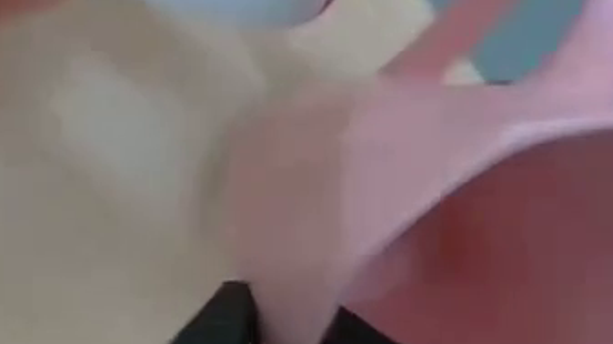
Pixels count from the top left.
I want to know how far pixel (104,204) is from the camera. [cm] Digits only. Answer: 26.4
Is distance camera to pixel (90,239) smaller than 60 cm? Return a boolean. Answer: True
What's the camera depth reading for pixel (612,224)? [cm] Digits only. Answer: 14.0
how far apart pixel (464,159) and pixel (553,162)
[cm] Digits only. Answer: 6.1
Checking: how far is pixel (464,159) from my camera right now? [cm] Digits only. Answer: 8.7
